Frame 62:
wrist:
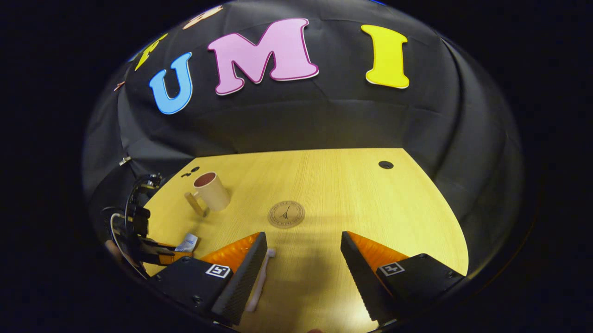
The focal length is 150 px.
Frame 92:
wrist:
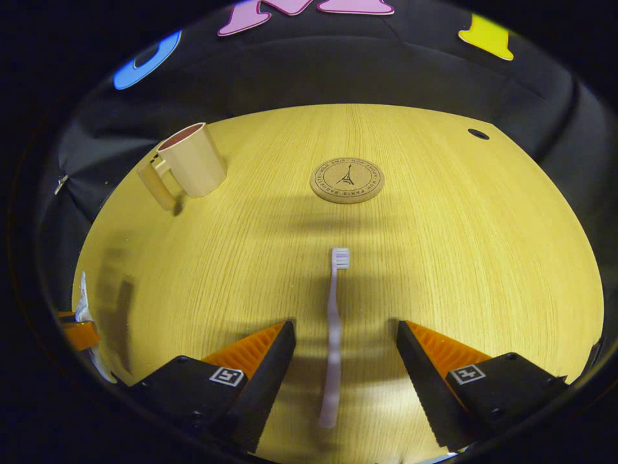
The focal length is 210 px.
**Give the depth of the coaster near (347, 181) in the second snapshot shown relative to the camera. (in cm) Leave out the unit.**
24.9

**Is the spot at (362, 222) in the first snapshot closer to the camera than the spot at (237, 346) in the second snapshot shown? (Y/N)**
N

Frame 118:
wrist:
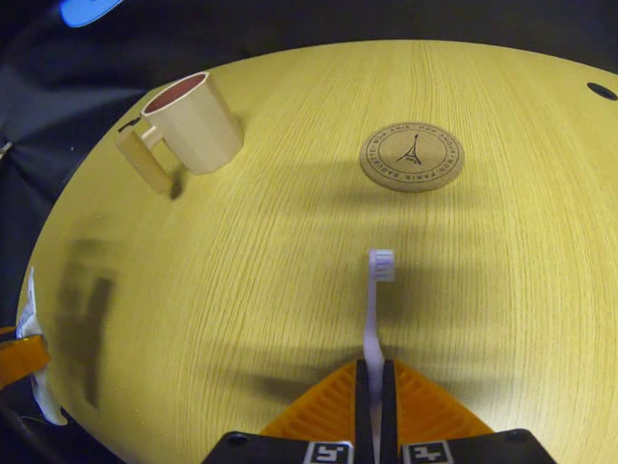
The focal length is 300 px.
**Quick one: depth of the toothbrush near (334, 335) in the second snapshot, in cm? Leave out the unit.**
14.7

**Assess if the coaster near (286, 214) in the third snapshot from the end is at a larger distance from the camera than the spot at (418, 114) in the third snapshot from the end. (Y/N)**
N

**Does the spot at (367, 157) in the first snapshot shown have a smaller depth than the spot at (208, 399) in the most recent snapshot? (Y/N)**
N

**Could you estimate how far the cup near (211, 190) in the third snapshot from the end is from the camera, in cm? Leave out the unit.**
33.8

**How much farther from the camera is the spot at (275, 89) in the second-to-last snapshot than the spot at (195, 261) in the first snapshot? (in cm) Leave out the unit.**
32.7

